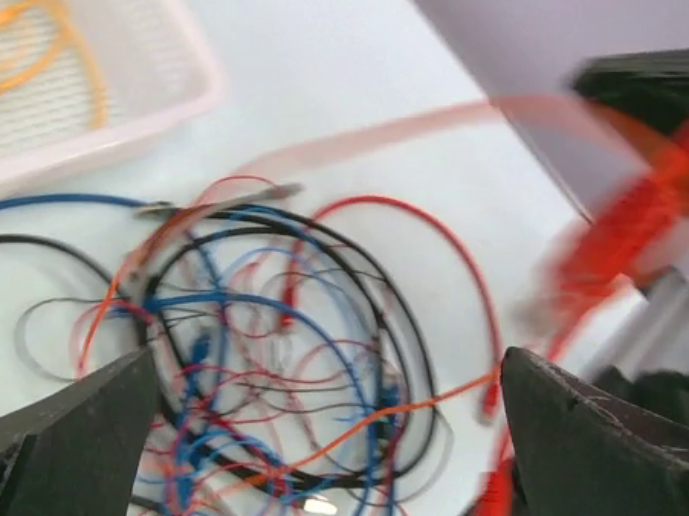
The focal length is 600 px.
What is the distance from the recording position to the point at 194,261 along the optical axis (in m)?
0.49

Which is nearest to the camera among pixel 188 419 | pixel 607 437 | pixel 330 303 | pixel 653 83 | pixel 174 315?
pixel 607 437

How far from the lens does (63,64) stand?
20.17 inches

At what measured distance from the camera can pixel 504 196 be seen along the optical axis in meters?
0.69

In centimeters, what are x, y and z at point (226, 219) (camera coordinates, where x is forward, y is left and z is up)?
(51.5, 10.1, 3.3)

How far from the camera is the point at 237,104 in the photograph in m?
0.58

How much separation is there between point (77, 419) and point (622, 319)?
2.287ft

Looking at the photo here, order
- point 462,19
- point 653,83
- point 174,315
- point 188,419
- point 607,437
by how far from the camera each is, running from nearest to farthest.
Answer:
1. point 607,437
2. point 653,83
3. point 188,419
4. point 174,315
5. point 462,19

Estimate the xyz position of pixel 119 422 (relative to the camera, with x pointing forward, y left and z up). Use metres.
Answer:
(0.121, 0.047, -0.034)

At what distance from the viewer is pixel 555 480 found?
0.370ft

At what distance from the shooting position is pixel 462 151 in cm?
69.5

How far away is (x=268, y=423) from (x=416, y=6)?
22.37 inches

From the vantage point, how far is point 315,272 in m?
0.54

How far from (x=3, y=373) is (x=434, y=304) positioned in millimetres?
372

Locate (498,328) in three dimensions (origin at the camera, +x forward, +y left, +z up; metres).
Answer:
(0.603, -0.156, -0.072)

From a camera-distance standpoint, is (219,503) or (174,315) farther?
(174,315)

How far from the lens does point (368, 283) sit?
1.842 feet

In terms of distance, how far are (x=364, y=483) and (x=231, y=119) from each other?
1.152 feet

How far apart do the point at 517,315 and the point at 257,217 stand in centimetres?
29.2

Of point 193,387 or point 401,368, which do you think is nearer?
point 193,387

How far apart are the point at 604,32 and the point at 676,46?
8.0 centimetres

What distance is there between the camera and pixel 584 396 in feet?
0.35

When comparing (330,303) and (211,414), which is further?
(330,303)
